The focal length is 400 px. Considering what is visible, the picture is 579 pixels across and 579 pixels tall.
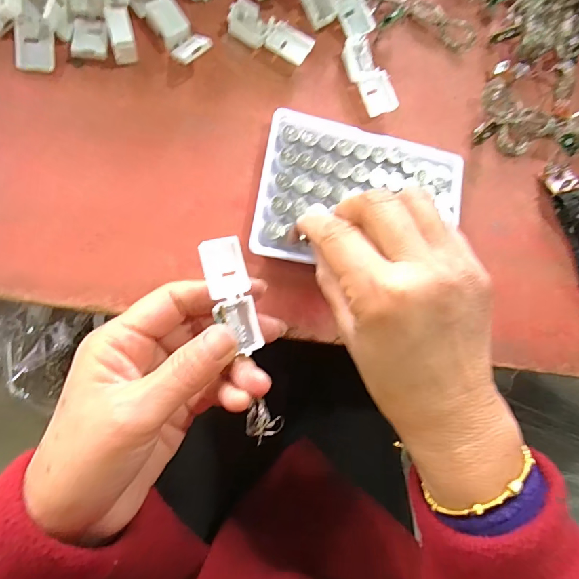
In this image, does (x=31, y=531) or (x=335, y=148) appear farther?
(x=335, y=148)

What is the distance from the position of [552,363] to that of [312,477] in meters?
0.204

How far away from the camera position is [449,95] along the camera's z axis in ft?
0.963

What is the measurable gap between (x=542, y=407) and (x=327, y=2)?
2.071ft

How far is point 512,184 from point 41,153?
0.308 metres

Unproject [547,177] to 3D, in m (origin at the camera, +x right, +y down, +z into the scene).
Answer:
(0.185, -0.080, 0.290)

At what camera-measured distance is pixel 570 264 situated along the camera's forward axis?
0.287 meters

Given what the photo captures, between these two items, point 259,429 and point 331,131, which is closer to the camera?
point 259,429

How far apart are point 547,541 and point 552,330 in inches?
5.61

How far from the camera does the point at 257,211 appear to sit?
0.241 meters

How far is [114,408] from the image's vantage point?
0.168 meters

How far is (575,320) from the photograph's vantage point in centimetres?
28.1

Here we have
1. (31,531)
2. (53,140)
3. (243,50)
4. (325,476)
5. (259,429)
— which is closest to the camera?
(31,531)

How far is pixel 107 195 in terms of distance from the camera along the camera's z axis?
23.6 centimetres

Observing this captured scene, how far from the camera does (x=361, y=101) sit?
27.4 centimetres

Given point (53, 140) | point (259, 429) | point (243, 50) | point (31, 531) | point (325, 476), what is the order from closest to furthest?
point (31, 531)
point (259, 429)
point (53, 140)
point (243, 50)
point (325, 476)

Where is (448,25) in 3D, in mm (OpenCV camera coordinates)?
(115, -191, 293)

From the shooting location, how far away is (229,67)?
262 mm

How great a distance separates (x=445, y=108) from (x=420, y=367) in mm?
210

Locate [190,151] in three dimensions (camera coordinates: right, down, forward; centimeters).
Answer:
(-6.1, -8.5, 24.9)

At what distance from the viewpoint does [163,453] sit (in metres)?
0.210

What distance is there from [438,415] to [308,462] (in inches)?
7.91
